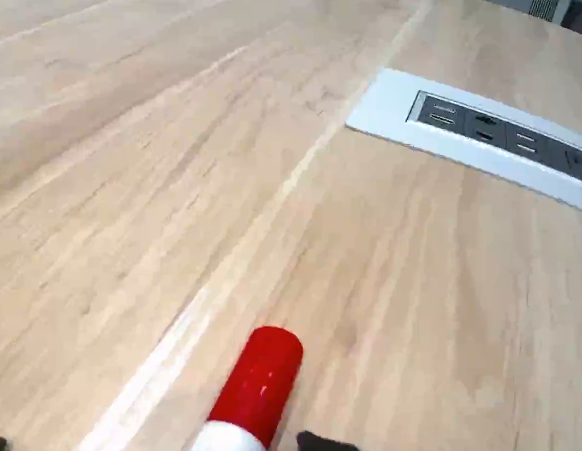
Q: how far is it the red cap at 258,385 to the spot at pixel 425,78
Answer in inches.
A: 12.8
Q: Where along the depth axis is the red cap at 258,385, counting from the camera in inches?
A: 4.6
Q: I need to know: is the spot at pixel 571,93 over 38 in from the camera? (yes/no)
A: no
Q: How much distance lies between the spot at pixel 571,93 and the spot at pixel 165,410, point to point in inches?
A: 18.0
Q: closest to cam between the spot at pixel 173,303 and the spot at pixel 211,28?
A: spot at pixel 173,303
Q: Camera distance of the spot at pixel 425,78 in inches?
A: 15.2
